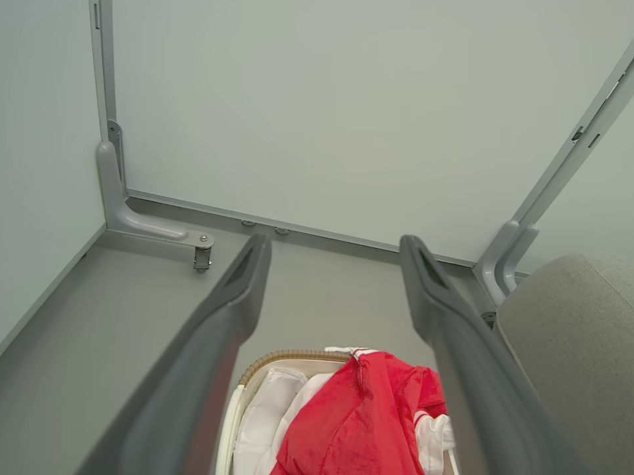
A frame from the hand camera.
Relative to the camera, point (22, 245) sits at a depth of forty-three centimetres.
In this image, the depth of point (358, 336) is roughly seventy centimetres.
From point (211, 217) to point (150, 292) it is twenty-six centimetres.
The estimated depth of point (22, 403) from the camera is forty-six centimetres.
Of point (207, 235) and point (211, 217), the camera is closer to point (207, 235).
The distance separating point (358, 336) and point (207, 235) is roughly forty centimetres.
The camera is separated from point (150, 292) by sixty-five centimetres.
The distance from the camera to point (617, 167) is seventy-four centimetres.
